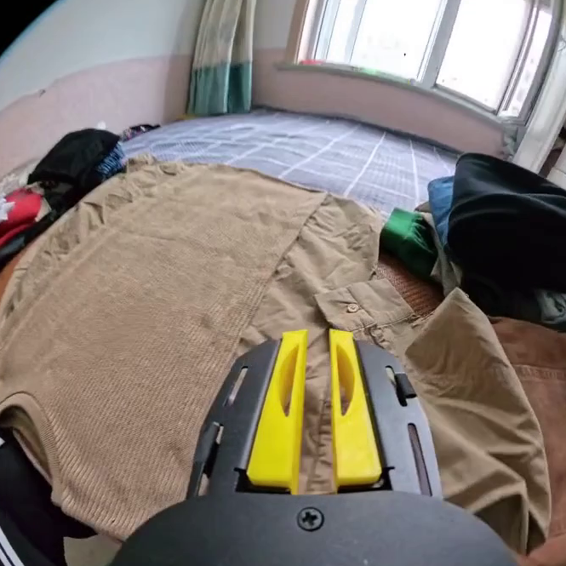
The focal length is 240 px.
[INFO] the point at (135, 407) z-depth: 249 mm
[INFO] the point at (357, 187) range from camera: 778 mm
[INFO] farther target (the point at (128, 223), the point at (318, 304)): the point at (128, 223)
